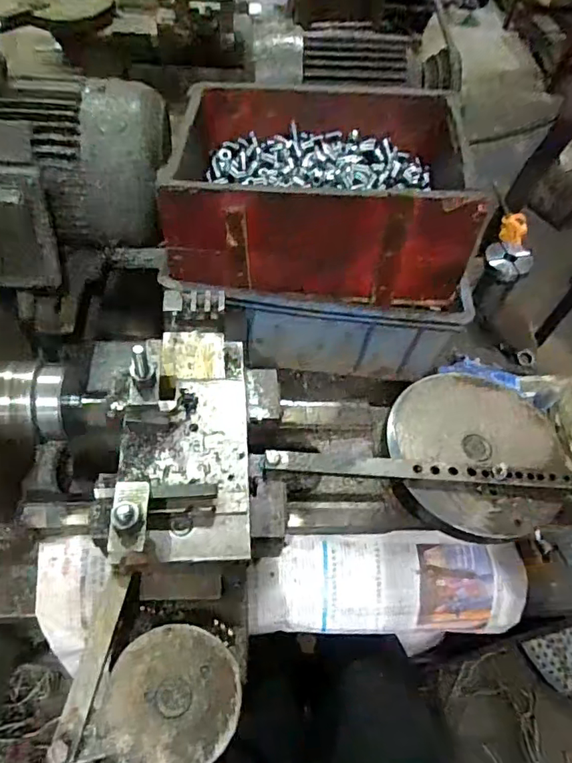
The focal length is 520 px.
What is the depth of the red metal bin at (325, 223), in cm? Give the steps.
Edge pixels: (157, 187), (493, 202)
Actual size ≈ 42.8 cm
Size in the image = √((493 - 157)² + (202 - 187)²) = 336 px
Depth = focal length × actual size / size in the image = 520 × 42.8 / 336 = 66.2 cm
